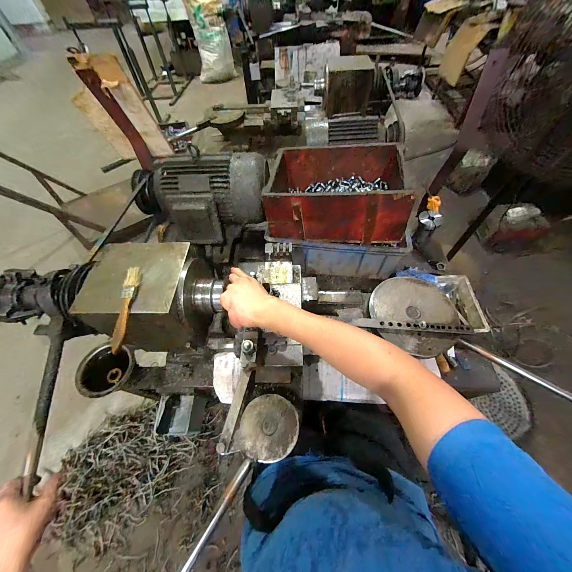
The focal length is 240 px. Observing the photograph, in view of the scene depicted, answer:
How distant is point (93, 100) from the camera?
676 millimetres

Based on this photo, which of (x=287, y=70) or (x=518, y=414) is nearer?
(x=518, y=414)

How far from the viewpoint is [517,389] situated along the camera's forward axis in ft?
4.01

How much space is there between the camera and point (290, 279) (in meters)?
0.59

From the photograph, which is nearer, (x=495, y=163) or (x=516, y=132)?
(x=516, y=132)

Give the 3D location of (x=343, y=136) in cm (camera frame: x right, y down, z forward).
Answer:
(20.0, -51.8, 84.1)

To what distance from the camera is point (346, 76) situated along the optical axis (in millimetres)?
982

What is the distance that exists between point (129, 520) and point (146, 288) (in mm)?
1224

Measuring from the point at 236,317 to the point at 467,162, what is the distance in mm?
2632

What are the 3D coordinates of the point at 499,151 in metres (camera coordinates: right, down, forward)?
(1.640, -1.034, 1.867)

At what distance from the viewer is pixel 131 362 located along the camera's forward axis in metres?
0.62

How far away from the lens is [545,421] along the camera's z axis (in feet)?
3.87

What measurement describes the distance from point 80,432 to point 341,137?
5.803 ft

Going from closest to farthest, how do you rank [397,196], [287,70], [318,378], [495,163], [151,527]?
[397,196] → [318,378] → [151,527] → [495,163] → [287,70]

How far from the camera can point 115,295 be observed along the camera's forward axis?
0.43m

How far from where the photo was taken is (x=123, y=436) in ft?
3.53

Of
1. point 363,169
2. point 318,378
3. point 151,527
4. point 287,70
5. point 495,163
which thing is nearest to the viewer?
point 318,378

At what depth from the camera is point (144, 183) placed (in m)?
0.70

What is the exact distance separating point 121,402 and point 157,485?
1.541 ft

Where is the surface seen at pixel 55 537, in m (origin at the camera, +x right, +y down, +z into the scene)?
(-0.945, 1.031, 0.997)

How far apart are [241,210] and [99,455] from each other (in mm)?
1206

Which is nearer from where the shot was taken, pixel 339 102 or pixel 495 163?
pixel 339 102

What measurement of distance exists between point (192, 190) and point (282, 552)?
2.347ft
